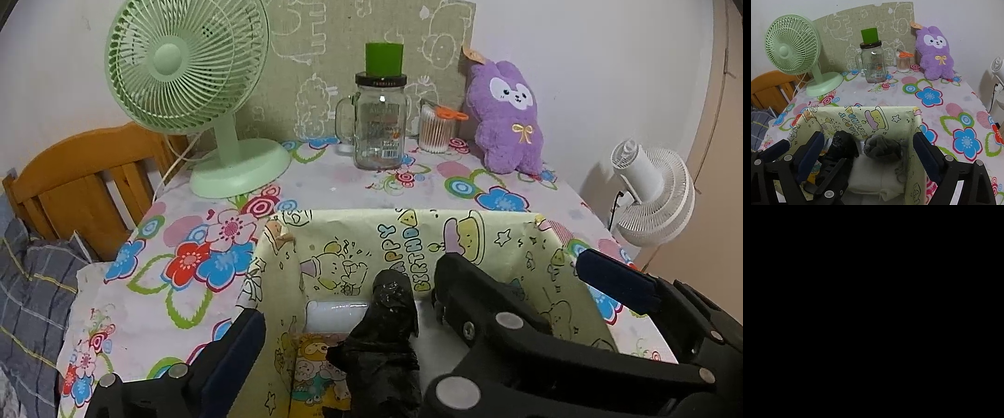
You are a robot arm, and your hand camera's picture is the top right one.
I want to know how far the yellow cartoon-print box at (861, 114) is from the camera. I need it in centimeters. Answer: Close to 18.3 cm.
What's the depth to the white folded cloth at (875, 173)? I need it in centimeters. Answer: Roughly 15.8 cm from the viewpoint.
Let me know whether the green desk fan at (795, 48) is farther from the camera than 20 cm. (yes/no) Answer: Yes
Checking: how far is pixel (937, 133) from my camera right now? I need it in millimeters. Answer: It's 229 mm away.
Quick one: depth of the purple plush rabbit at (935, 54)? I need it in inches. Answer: The purple plush rabbit at (935, 54) sits about 13.9 in away.
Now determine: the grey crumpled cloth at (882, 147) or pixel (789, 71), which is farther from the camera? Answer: Pixel (789, 71) is the more distant one.
